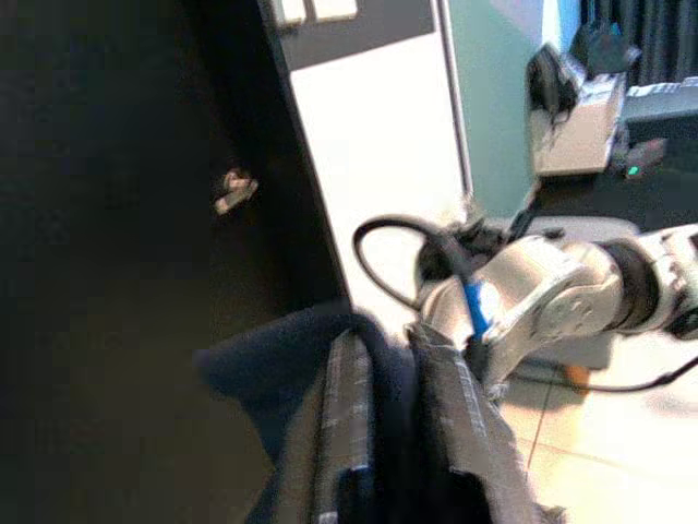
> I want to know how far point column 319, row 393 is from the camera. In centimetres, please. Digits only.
7.9
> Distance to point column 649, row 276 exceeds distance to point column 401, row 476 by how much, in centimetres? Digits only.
19.8
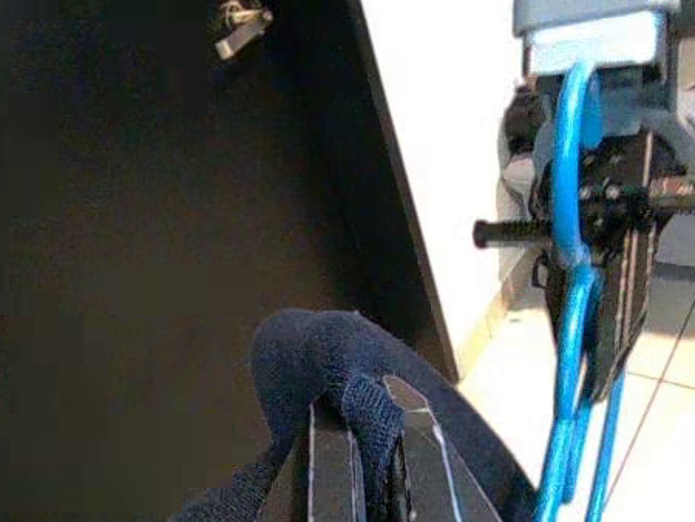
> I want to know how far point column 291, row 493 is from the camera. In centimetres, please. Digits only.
8.0
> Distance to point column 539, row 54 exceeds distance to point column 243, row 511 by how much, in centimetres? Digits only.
10.1
